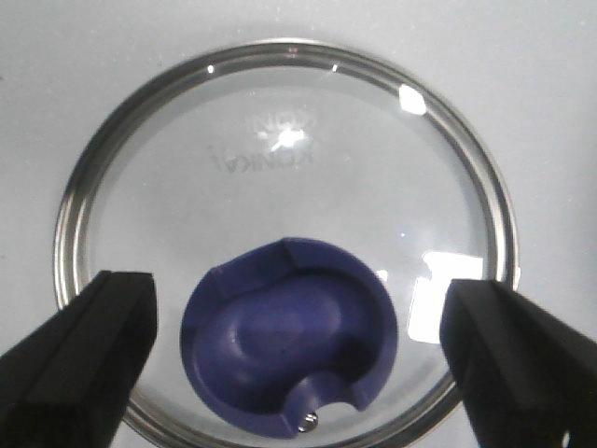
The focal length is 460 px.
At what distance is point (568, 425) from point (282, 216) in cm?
12.4

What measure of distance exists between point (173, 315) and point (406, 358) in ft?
0.321

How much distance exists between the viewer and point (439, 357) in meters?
0.192

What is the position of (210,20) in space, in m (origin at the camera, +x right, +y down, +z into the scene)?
(-0.032, -0.066, 0.165)

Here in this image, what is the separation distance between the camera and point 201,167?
0.176 metres

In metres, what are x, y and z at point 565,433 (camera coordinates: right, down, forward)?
(0.040, 0.035, 0.069)

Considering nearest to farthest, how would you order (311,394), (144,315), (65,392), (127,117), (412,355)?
(65,392), (144,315), (311,394), (127,117), (412,355)

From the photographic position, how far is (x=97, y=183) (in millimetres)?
175

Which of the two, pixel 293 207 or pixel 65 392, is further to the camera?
pixel 293 207

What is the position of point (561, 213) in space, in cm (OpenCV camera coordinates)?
(10.3, 0.4, 18.2)

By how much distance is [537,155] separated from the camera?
177 mm

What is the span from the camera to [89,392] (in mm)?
70

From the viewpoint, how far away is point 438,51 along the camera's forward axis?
0.553 ft

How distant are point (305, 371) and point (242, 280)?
0.036 metres

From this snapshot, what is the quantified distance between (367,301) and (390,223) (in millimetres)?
56

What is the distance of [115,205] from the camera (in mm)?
178

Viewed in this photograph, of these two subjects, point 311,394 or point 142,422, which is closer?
point 311,394

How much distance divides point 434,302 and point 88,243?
0.460 feet

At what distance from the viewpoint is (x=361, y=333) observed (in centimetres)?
13.5

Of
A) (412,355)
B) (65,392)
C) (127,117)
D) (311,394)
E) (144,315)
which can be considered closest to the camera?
(65,392)

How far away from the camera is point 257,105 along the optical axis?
171 millimetres

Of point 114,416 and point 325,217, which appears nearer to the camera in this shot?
point 114,416
